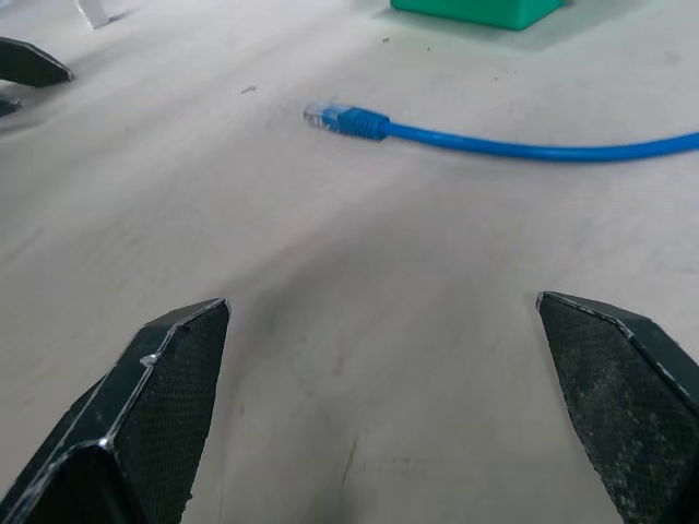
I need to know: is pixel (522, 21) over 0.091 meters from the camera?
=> Yes.
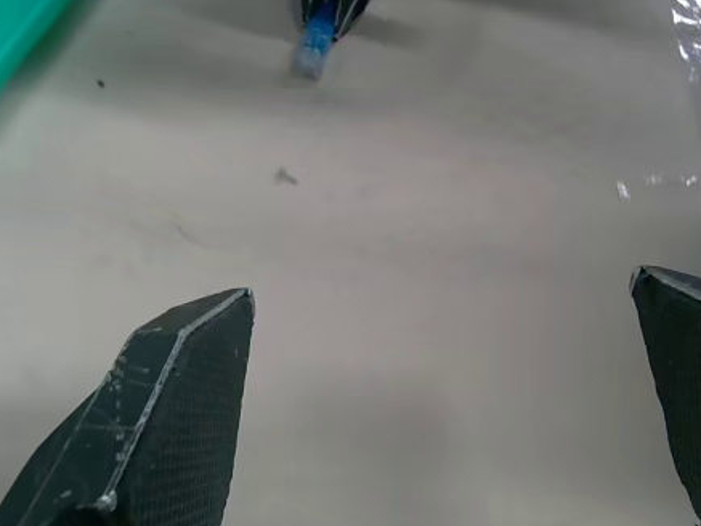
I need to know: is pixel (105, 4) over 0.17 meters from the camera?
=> Yes.
